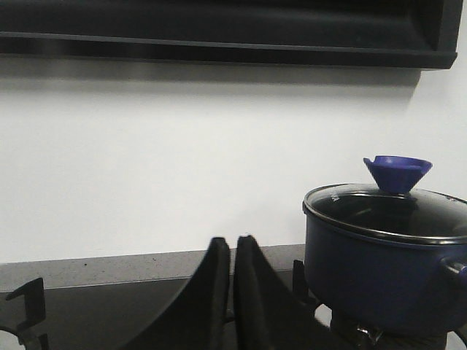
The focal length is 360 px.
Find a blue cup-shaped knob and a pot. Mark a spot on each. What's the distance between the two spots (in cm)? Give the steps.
Blue cup-shaped knob: pixel (396, 174), depth ≈ 32.5 cm
Pot: pixel (387, 249), depth ≈ 28.2 cm
Gap in the image plane ≈ 6.3 cm
Depth gap = 32.5 - 28.2 = 4.3 cm
Total distance = sqrt(gap in the image plane^2 + depth gap^2) = sqrt(6.3^2 + 4.3^2) = 7.6 cm
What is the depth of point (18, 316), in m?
0.381
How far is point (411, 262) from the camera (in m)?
0.278
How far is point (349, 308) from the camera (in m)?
0.312
